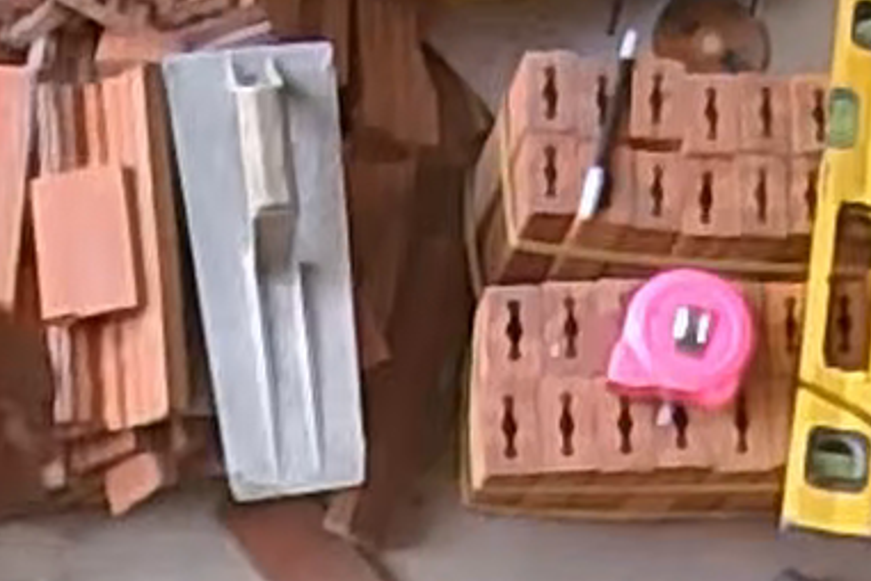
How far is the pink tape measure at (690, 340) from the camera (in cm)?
115.8
